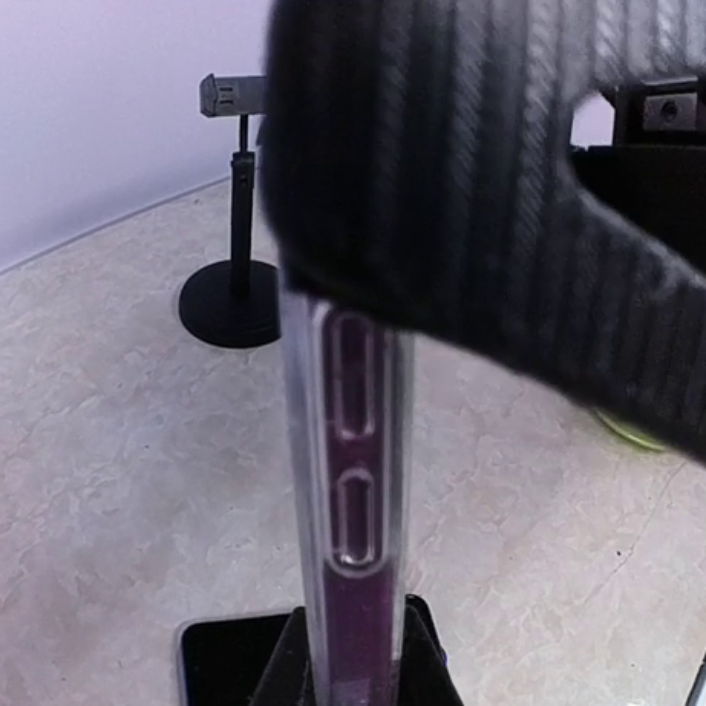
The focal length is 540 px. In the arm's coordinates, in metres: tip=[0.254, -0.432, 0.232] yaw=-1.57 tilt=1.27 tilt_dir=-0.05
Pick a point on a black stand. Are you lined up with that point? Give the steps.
Black stand: at (228, 299)
Going straight down, the gripper lands at: (354, 628)
Error right in the image ≈ -0.080 m
Error up in the image ≈ 0.354 m
Image right, in the arm's axes = (cos(yaw), sin(yaw)) = (cos(-1.57), sin(-1.57)) = (0.001, -1.000)
Image up, in the arm's axes = (-sin(yaw), cos(yaw)) = (1.000, 0.001)
Move = error right × image right + error up × image up = -0.080 × (0.001, -1.000) + 0.354 × (1.000, 0.001) = (0.354, 0.080) m
New position = tip + move = (0.254, -0.432) + (0.354, 0.080) = (0.608, -0.352) m
Distance to move = √(0.354² + 0.080²) = 0.363 m
Lined up (within 0.02 m)? 0.363 ≥ 0.02, so no
